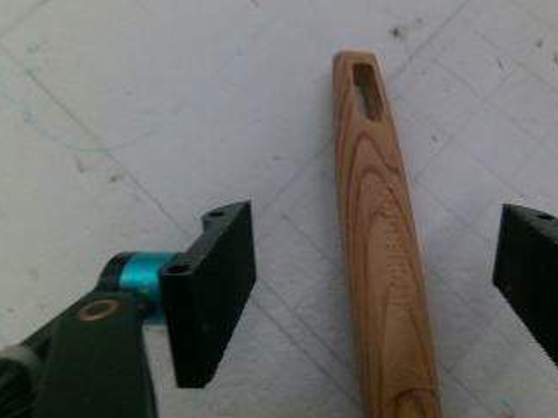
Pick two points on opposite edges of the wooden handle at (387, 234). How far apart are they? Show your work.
Actual size: about 2.0 cm
Endpoints: (343, 240), (414, 231)
Apparent size = sqrt((414 - 343)^2 + (240 - 231)^2) = 72 px
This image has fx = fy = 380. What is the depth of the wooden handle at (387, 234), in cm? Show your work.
Distance from the camera = focal length * actual size / apparent size = 380 * 2.0 / 72 = 10.6 cm
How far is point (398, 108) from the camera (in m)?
0.133
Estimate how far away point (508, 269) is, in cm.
9.1
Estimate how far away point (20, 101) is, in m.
0.138
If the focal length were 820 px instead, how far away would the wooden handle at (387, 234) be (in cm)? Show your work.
Distance from the camera = focal length * actual size / apparent size = 820 * 2.0 / 72 = 22.8 cm
